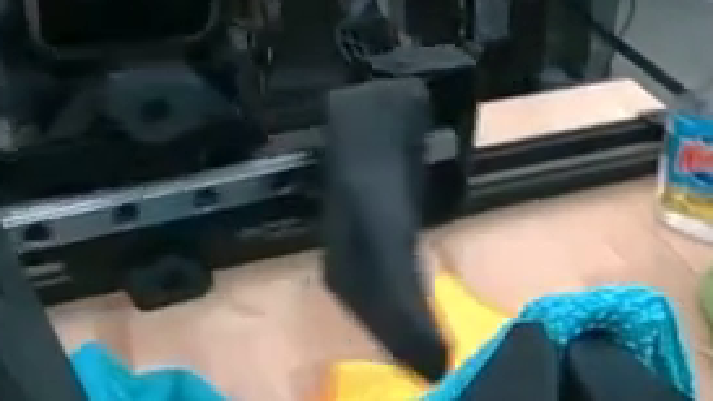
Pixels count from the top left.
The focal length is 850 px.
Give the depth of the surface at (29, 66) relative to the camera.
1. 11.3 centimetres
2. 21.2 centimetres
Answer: 2
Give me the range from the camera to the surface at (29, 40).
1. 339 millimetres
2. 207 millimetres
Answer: 2
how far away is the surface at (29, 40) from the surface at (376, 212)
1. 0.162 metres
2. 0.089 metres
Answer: 2
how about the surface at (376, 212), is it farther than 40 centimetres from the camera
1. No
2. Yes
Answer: 1
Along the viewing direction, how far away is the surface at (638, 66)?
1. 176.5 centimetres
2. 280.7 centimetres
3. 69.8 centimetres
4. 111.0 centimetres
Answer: 2
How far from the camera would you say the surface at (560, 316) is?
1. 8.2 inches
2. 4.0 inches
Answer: 2
